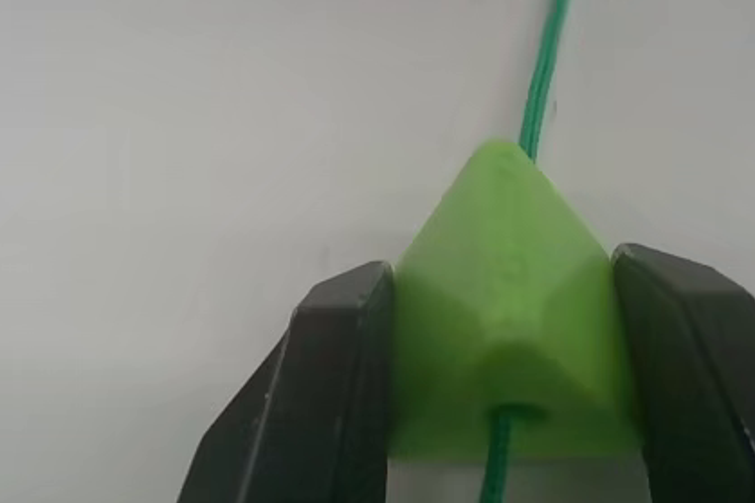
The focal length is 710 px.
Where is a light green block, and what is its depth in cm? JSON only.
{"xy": [503, 323], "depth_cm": 7.6}
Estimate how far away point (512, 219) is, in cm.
8.7
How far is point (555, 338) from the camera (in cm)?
7.7
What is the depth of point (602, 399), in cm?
7.9
